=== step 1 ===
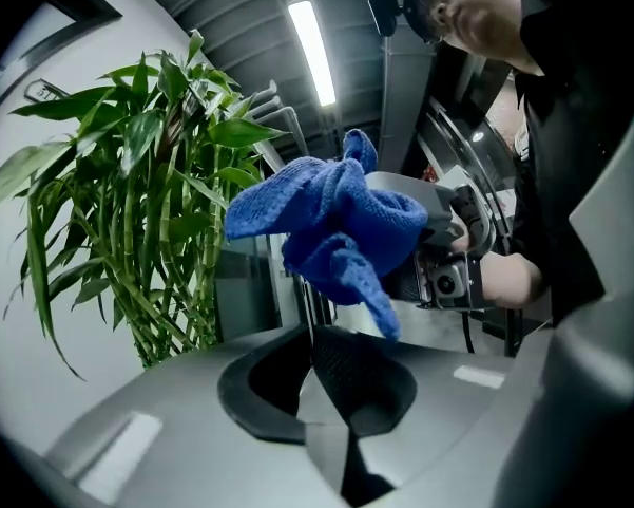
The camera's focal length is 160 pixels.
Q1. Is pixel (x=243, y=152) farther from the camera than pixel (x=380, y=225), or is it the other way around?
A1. pixel (x=243, y=152)

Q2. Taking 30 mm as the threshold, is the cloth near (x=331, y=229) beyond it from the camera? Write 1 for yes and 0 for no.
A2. 1

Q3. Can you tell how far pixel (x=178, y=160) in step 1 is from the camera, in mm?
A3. 219 mm

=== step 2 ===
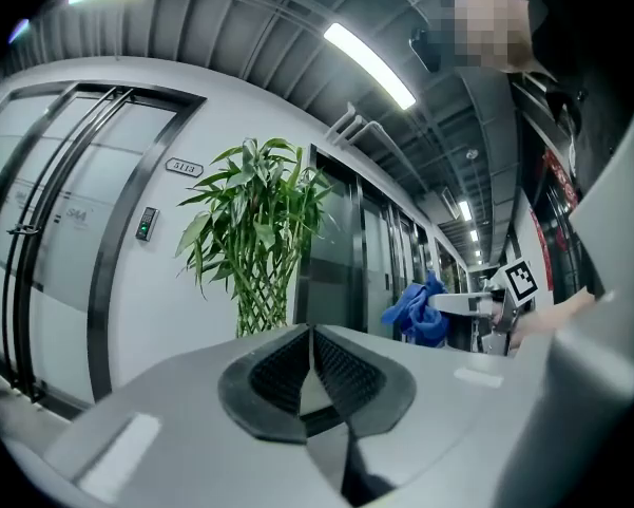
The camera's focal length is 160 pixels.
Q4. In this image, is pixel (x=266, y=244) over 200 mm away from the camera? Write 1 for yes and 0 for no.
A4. 1

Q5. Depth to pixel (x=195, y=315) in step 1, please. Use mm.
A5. 249 mm

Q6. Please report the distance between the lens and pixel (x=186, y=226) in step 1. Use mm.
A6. 207 mm

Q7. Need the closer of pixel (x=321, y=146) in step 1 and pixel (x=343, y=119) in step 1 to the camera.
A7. pixel (x=343, y=119) in step 1

